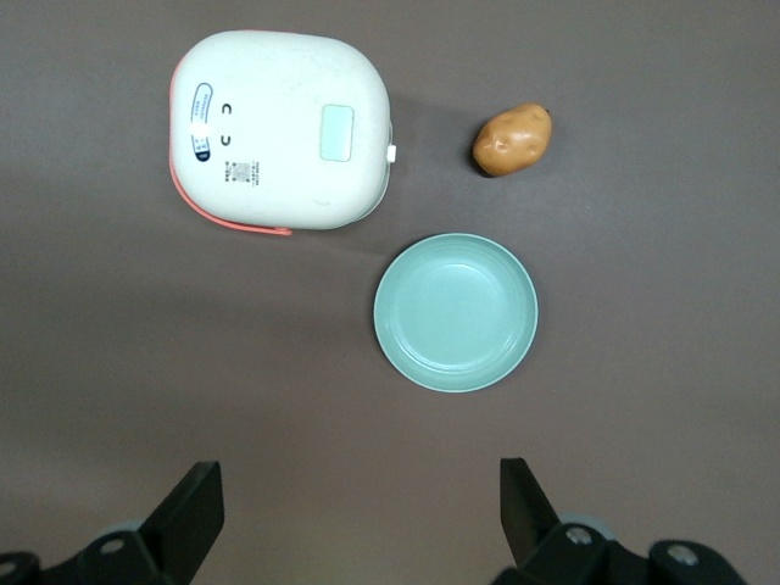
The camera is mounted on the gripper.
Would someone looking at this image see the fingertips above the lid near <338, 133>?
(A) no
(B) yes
A
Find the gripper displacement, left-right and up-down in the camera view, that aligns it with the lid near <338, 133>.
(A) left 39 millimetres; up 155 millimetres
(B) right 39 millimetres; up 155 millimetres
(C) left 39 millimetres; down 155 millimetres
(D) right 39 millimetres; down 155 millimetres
A
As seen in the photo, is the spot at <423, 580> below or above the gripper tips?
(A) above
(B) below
B
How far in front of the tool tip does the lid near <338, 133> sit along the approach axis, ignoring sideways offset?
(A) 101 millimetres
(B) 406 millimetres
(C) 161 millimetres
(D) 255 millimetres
D
